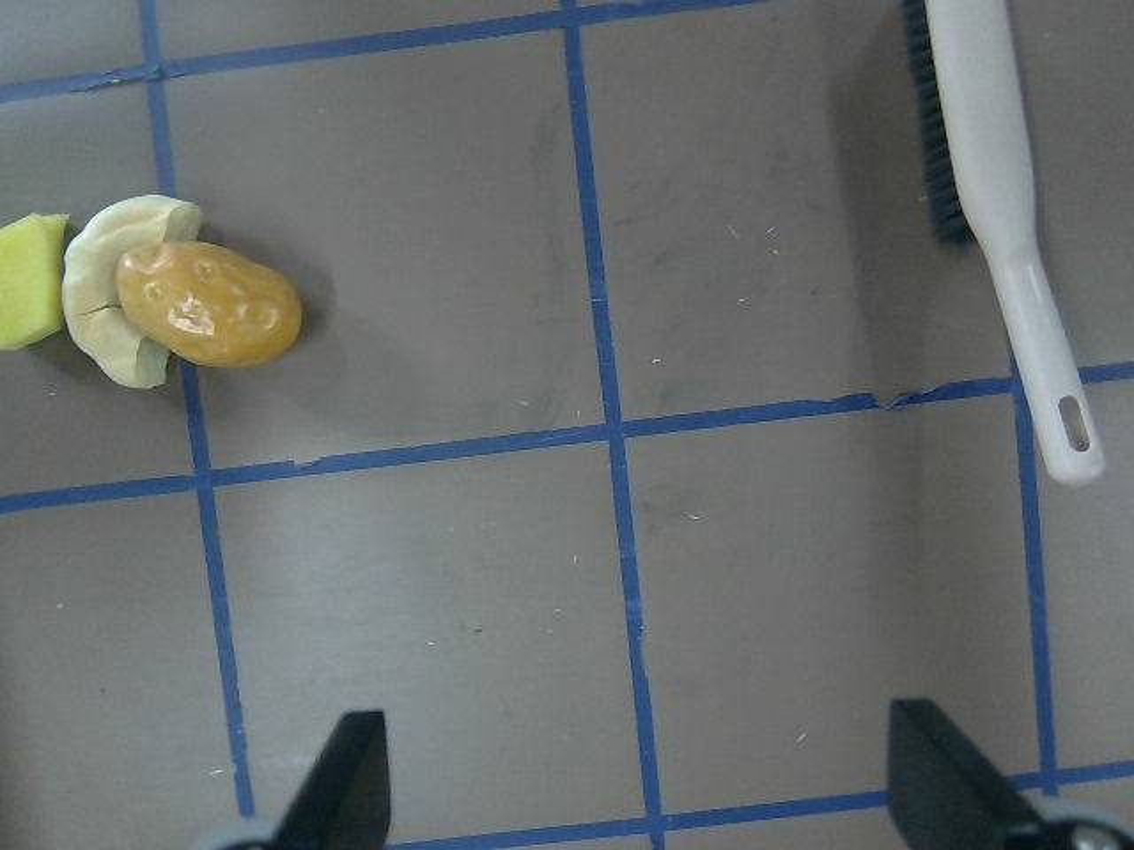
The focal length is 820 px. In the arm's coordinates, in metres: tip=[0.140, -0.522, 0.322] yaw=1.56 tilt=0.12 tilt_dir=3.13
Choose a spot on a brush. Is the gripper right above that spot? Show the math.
Brush: at (959, 39)
Spot straight below the gripper: (597, 533)
Offset right in the image ≈ 0.187 m
Offset up in the image ≈ 0.255 m
Image right, in the arm's axes = (cos(yaw), sin(yaw)) = (cos(1.56), sin(1.56)) = (0.011, 1.000)
Image up, in the arm's axes = (-sin(yaw), cos(yaw)) = (-1.000, 0.011)
Move = offset right × image right + offset up × image up = 0.187 × (0.011, 1.000) + 0.255 × (-1.000, 0.011) = (-0.253, 0.190) m
New position = tip + move = (0.140, -0.522) + (-0.253, 0.190) = (-0.113, -0.332) m
Distance to move = √((-0.253)² + 0.190²) = 0.316 m
Lined up (within 0.02 m)? 0.316 ≥ 0.02, so no
